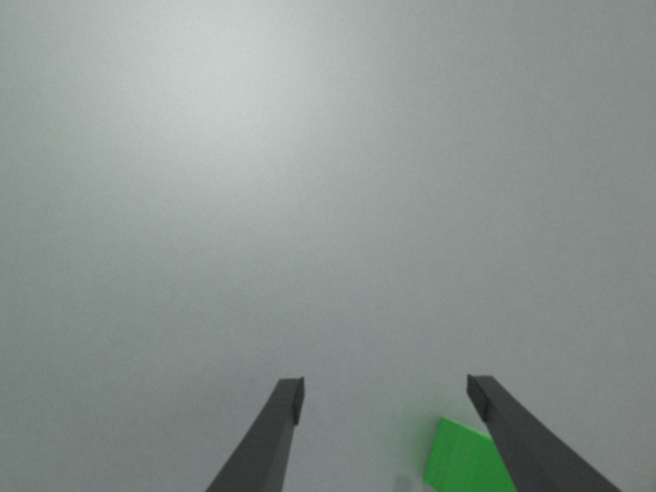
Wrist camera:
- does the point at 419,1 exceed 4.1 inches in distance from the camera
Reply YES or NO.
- YES
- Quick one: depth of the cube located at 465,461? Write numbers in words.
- Six inches
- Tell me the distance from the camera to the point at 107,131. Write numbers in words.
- Six inches
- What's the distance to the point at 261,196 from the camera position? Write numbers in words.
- Six inches
